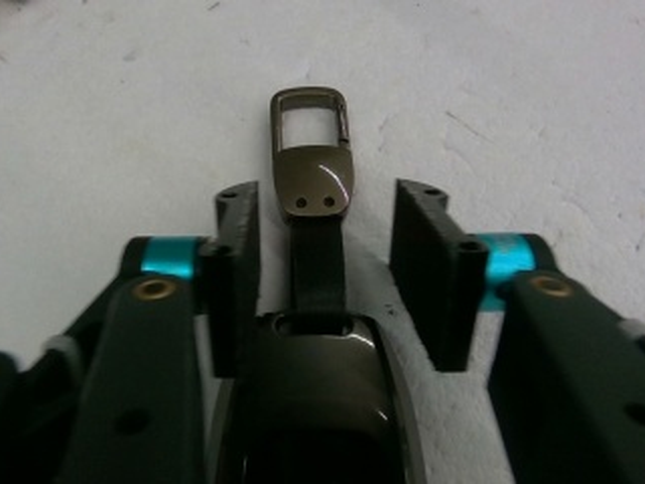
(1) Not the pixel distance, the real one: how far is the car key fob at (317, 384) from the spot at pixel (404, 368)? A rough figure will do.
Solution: 32 millimeters.
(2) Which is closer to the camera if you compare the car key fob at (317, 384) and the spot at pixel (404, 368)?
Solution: The car key fob at (317, 384).
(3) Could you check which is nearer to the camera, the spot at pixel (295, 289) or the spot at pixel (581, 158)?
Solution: The spot at pixel (295, 289).
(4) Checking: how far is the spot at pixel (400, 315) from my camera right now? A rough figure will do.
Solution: 103 millimeters.
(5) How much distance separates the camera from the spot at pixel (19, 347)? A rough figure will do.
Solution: 97 millimeters.
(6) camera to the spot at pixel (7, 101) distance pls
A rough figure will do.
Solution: 123 millimeters.
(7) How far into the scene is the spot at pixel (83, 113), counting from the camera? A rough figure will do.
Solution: 123 millimeters.
